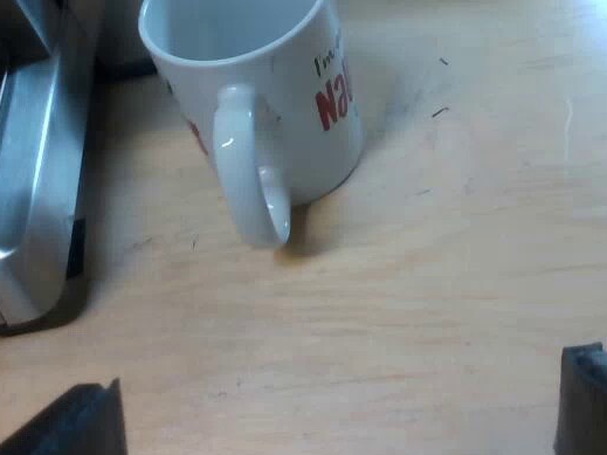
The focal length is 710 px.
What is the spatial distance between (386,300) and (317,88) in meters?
0.095

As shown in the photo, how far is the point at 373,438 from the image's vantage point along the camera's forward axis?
0.900 ft

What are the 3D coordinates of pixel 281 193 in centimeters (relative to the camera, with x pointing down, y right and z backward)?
(-1.5, -1.0, -32.6)

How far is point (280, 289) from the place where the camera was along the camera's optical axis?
12.80 inches

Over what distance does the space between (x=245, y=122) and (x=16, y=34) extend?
162mm

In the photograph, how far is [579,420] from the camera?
0.325ft

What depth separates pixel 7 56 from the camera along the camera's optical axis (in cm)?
37.6

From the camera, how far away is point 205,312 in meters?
0.327

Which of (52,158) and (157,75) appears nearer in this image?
(52,158)

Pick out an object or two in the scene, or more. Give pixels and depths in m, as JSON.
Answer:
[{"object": "mug", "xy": [299, 126], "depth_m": 0.311}]

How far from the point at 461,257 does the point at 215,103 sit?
0.124 metres

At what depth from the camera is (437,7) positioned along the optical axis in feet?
1.359

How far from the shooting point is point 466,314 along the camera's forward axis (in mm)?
296

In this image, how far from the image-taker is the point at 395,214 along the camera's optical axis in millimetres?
335

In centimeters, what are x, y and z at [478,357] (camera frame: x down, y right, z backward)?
(5.2, 7.0, -28.4)

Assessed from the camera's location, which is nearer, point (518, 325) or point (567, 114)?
point (518, 325)

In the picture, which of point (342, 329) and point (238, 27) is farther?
point (238, 27)
